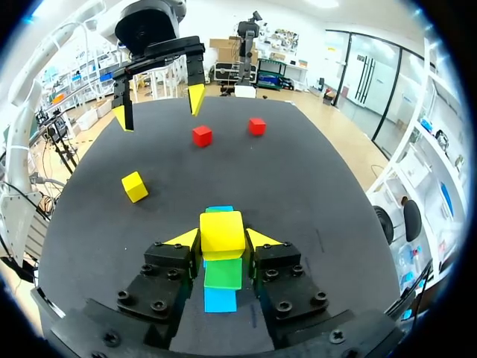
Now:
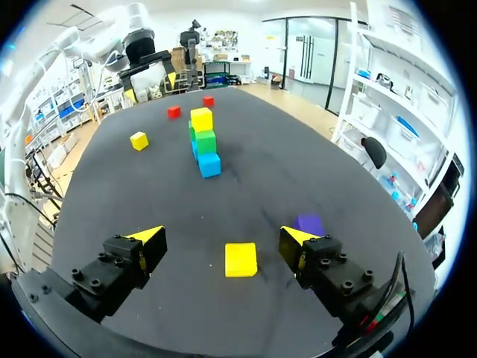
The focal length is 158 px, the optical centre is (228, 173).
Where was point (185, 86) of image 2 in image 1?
[235, 78]
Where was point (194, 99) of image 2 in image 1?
[238, 110]
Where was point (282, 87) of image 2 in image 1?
[333, 104]
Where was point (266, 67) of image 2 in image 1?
[321, 78]
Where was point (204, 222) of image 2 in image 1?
out of view
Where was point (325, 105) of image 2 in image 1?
[372, 136]
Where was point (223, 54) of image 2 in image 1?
[281, 55]
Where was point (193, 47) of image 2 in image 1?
[250, 39]
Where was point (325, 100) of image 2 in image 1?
[374, 130]
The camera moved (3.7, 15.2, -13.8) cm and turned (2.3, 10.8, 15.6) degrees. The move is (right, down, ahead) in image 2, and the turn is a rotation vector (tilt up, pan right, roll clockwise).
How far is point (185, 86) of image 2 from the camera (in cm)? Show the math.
Same point in image 1: (235, 78)
Lens distortion: too large to triangulate
Depth ≈ 309.2 cm
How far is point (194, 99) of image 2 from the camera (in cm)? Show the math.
Same point in image 1: (238, 110)
Lens distortion: too large to triangulate
Depth ≈ 58.7 cm
